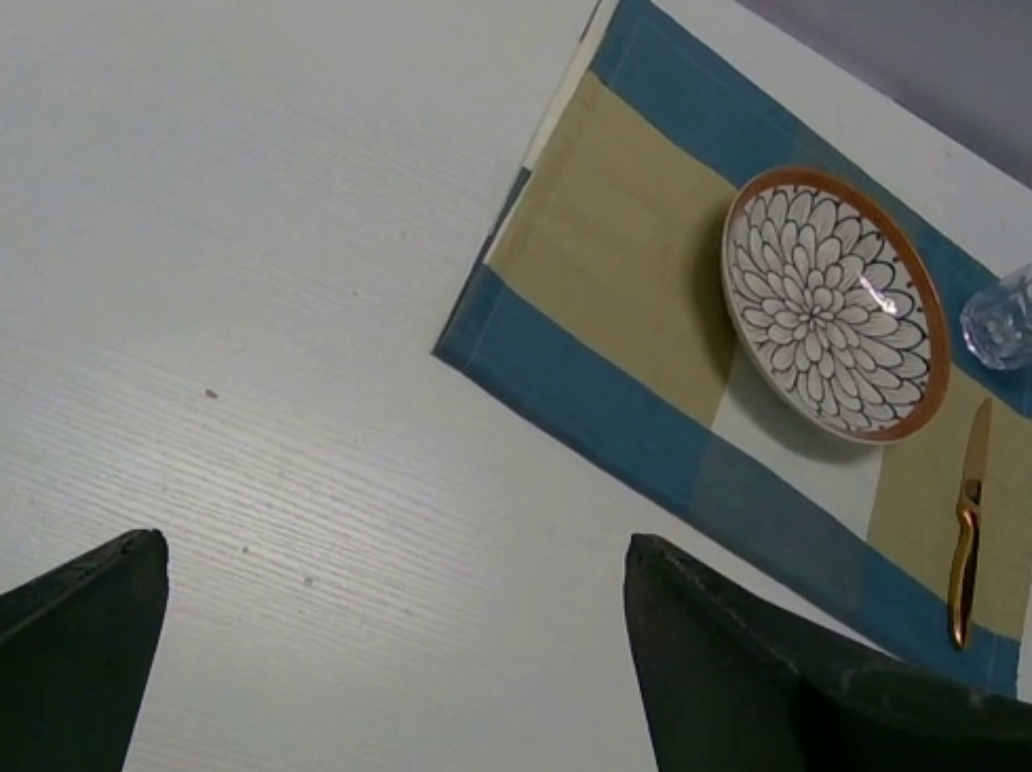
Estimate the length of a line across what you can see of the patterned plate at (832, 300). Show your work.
Actual span ~ 20.6 cm
Opposite edges: (751, 181), (916, 429)
Apparent span = sqrt((916 - 751)**2 + (429 - 181)**2) = 298 px
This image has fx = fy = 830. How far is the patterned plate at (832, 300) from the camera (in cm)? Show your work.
Distance = focal length * actual span / apparent span = 830 * 20.6 / 298 = 57.4 cm
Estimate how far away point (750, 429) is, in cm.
54.0
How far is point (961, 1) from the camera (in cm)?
64.7
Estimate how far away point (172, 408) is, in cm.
40.6
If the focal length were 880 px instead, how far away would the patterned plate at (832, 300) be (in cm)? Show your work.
Distance = focal length * actual span / apparent span = 880 * 20.6 / 298 = 60.8 cm
